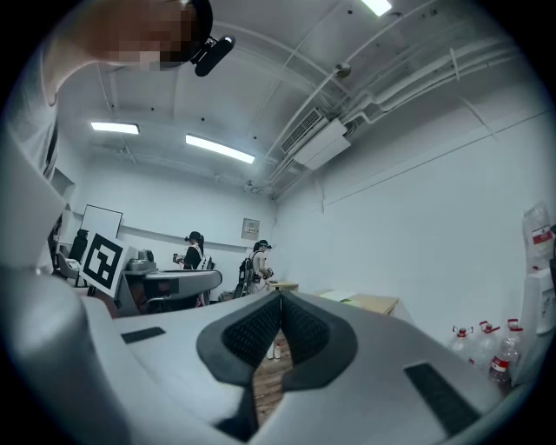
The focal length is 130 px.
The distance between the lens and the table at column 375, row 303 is 0.98 meters.
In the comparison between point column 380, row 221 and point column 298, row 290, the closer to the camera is point column 380, row 221.
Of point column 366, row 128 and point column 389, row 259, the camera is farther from point column 366, row 128.
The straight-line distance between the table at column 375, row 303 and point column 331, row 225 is 1.38 meters.
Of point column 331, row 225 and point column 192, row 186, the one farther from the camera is point column 192, row 186.
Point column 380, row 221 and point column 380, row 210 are 0.14 meters apart.
